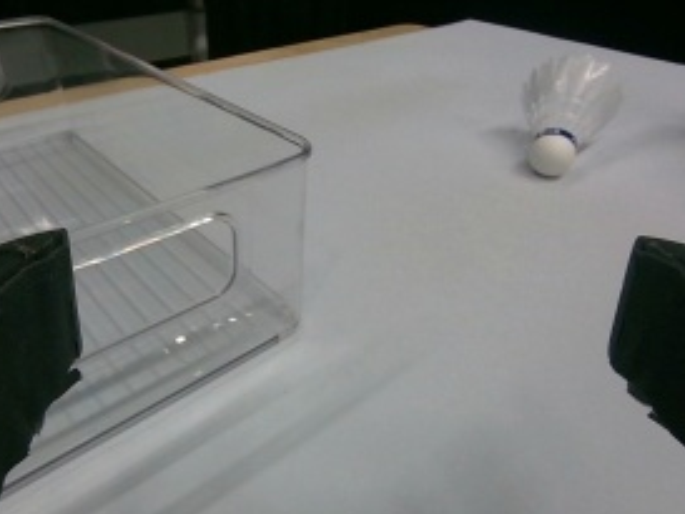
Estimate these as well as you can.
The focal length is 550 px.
In reality, the white plastic shuttlecock at 573,91 is 57 millimeters wide.
The range from the camera to the white plastic shuttlecock at 573,91 is 340 millimeters.
